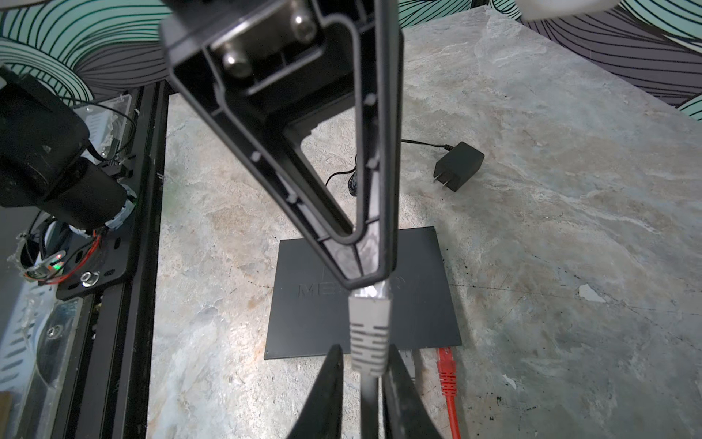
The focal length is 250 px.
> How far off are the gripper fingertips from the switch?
12.7 cm
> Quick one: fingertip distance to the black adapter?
24.3 cm
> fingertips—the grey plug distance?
2.5 cm
